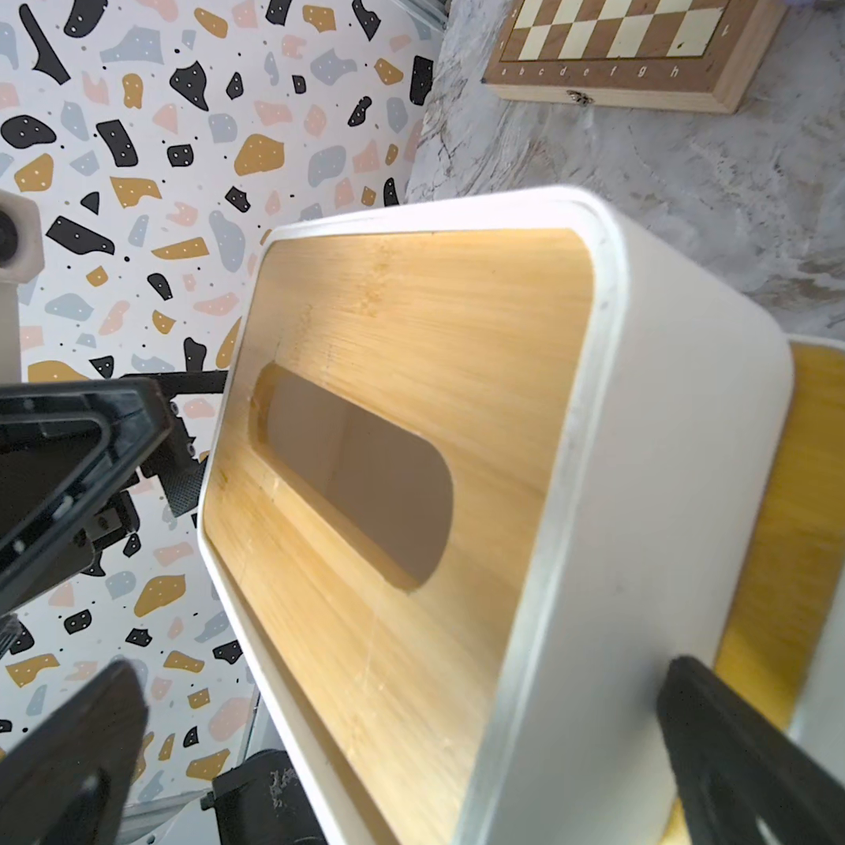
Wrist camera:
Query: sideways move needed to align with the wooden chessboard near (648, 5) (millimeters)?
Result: right 159 mm
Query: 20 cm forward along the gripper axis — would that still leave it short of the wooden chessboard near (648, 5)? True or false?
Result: true
